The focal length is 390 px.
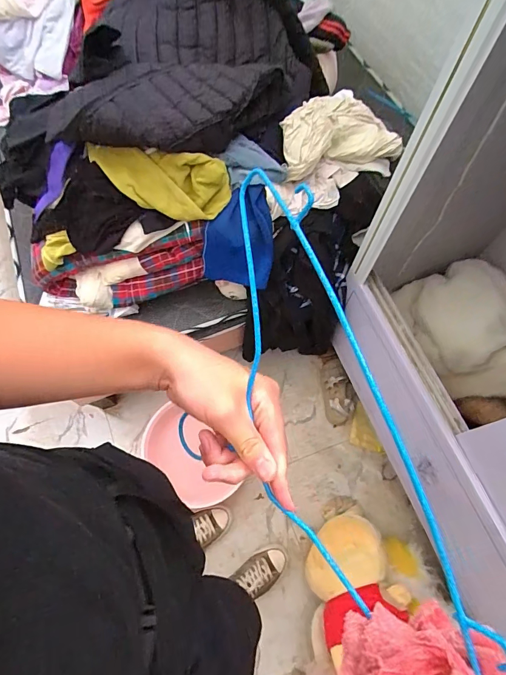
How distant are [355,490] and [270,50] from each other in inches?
53.43

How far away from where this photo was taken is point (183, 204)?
3.021 feet

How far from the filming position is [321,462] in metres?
1.369

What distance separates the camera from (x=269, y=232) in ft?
3.271

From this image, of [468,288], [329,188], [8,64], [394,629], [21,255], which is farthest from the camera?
[8,64]

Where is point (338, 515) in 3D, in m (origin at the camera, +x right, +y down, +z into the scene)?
(0.271, 0.565, 1.231)

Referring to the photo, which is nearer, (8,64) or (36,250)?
(36,250)

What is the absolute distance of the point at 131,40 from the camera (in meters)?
0.864

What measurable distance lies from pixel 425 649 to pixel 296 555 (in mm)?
1128

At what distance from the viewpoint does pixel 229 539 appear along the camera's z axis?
126.9 cm

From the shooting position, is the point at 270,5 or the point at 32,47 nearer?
the point at 270,5

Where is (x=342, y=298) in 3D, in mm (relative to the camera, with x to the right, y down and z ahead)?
(272, -119, 1177)

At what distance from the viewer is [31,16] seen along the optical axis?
1365 millimetres

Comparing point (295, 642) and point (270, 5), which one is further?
point (295, 642)

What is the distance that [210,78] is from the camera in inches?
34.16

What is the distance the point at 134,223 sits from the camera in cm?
92.3

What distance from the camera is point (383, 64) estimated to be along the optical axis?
1.516m

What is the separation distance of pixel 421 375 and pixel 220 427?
2.569 feet

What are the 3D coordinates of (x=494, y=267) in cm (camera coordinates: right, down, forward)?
(75.7, -21.8, 121.5)

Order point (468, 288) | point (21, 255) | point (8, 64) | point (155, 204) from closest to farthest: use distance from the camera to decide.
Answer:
1. point (155, 204)
2. point (468, 288)
3. point (21, 255)
4. point (8, 64)

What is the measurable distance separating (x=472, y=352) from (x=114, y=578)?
1.105m

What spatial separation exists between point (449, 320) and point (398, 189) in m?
0.510

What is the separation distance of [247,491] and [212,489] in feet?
0.588
